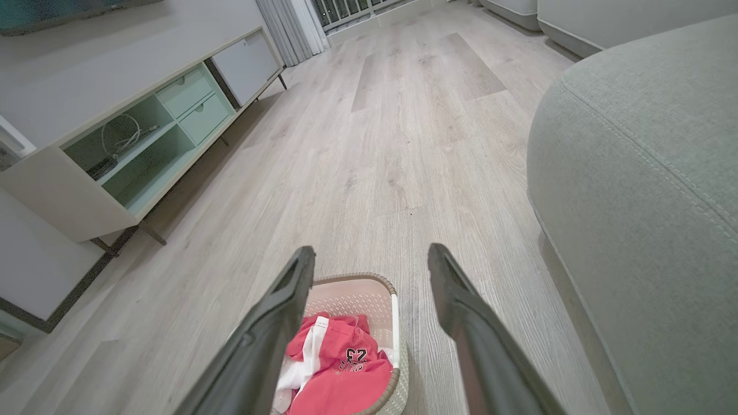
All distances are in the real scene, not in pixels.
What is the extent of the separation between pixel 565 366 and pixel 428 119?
3.363ft

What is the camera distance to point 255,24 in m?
2.981

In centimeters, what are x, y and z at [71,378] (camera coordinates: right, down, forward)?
(-92.9, 53.4, 84.8)

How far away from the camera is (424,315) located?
23.22 inches

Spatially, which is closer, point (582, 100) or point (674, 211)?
point (674, 211)

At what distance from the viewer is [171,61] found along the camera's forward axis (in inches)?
71.60

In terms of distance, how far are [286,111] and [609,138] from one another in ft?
7.083

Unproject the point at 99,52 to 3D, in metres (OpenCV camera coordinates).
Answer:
(-1.350, -0.781, 1.380)

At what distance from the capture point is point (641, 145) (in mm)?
260

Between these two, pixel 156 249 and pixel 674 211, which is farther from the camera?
pixel 156 249

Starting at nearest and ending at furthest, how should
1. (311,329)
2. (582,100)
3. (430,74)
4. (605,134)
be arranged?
(605,134) → (582,100) → (311,329) → (430,74)

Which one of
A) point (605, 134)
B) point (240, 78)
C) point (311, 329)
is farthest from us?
point (240, 78)

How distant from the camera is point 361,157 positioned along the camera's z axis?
1.198 m

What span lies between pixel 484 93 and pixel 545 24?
47.1 cm

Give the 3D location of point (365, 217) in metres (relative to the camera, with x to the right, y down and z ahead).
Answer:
(-0.008, 0.031, 0.896)

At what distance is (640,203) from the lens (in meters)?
0.247

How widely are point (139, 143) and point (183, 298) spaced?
0.802 meters

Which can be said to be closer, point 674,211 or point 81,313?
point 674,211

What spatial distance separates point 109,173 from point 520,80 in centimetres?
168.2

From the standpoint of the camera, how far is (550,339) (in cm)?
47.7

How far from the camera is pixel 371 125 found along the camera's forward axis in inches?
55.89

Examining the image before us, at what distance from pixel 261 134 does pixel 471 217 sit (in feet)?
5.471

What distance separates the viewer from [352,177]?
110.4 centimetres
